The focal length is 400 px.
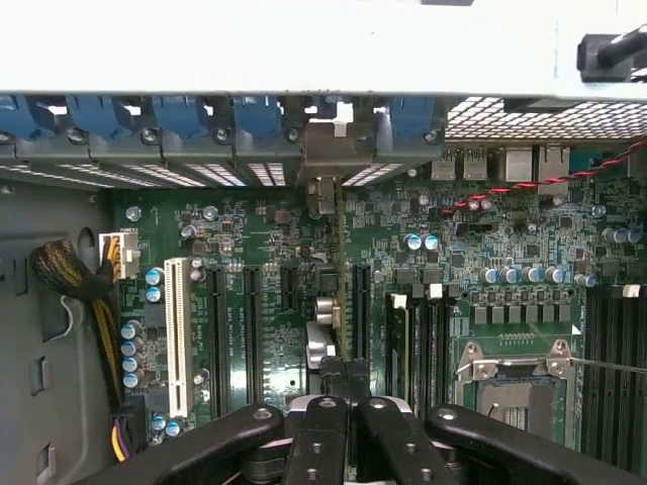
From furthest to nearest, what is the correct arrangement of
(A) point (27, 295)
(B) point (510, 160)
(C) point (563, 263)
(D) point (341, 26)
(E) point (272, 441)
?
(C) point (563, 263) > (B) point (510, 160) > (A) point (27, 295) > (E) point (272, 441) > (D) point (341, 26)

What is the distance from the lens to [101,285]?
0.167 meters

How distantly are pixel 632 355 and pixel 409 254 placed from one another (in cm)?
15.5

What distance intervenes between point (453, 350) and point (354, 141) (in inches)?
6.51

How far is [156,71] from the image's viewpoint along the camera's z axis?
72mm

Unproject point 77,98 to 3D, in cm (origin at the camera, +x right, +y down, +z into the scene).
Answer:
(-6.0, -3.6, 9.6)

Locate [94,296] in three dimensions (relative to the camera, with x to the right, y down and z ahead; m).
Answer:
(-0.095, 0.020, 0.165)

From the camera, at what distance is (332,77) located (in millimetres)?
75

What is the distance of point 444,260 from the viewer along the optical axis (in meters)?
0.233

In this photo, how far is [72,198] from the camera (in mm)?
188

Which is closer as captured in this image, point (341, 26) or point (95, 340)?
point (341, 26)

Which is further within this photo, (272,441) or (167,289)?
(167,289)

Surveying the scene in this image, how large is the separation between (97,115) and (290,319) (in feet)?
0.504

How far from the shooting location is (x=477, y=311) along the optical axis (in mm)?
229

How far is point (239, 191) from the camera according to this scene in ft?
0.729

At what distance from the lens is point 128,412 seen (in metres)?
0.208

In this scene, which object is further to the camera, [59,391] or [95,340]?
[95,340]

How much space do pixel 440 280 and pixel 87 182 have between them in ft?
0.621

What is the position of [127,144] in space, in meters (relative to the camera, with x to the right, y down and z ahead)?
(-0.055, -0.029, 0.112)

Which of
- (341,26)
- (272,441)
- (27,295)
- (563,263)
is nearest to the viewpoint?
(341,26)

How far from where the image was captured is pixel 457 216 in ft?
0.757

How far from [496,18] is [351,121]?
48mm

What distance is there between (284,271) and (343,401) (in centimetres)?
11.5
